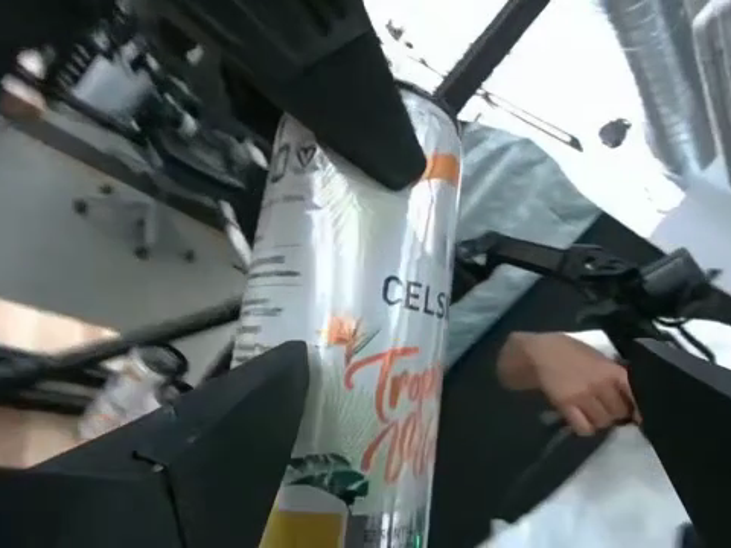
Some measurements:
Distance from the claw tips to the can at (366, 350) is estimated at 1 inch.
